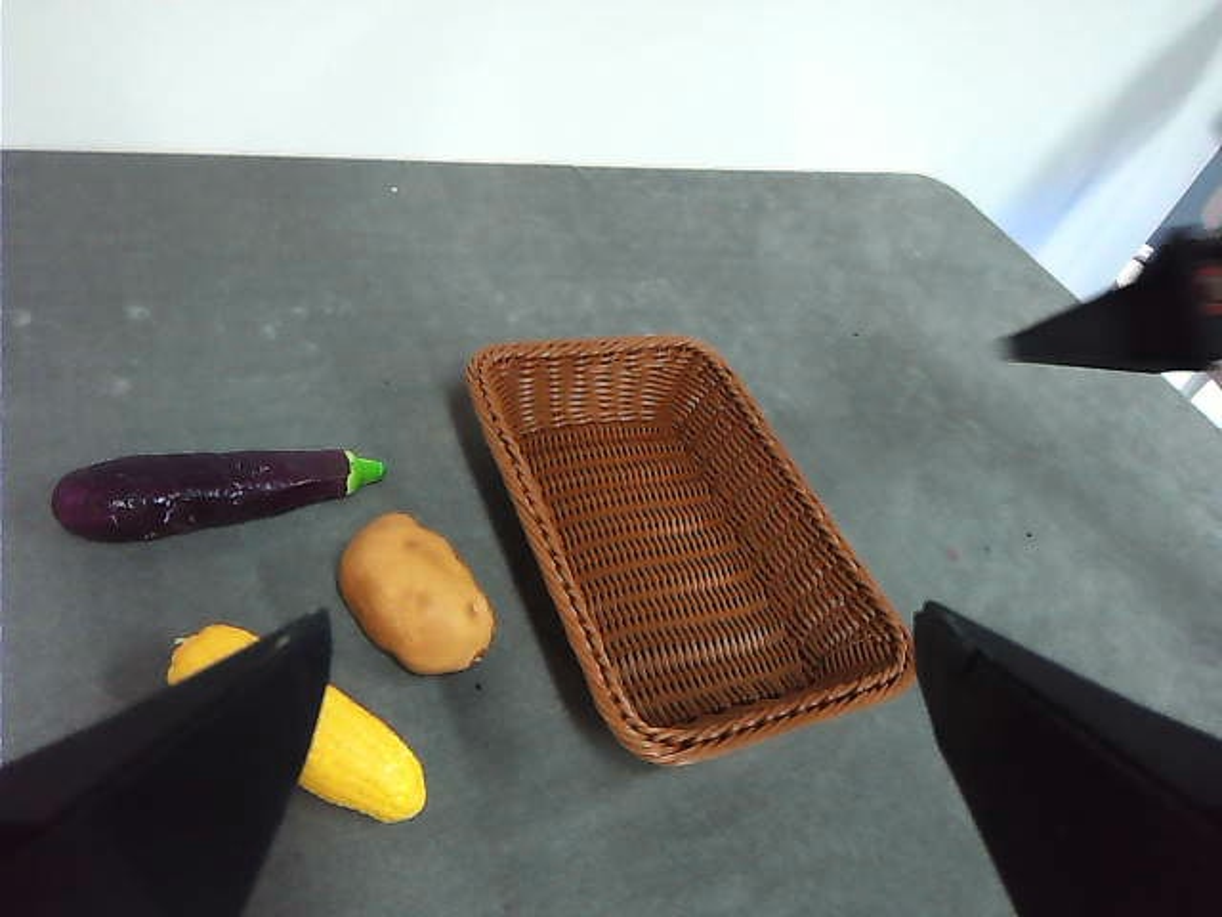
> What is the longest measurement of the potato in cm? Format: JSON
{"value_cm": 9}
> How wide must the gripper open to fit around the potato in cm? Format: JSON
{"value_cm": 6}
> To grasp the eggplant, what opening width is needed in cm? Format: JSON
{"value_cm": 4}
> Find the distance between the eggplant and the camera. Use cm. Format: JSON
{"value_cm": 45}
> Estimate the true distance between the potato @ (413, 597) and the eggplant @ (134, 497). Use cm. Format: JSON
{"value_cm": 16}
